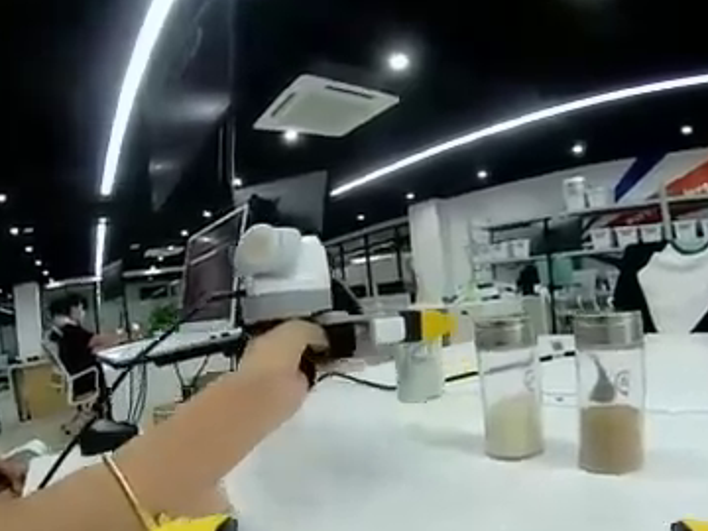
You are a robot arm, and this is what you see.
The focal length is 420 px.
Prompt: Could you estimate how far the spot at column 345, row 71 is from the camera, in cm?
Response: approximately 297.2 cm

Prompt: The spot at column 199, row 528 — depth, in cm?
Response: approximately 9.7 cm

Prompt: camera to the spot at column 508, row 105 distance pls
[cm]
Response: approximately 390.0 cm

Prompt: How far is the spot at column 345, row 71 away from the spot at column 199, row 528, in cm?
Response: approximately 327.3 cm

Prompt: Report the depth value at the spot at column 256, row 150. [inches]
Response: approximately 175.4 in

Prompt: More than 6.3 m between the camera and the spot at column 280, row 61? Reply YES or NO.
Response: NO

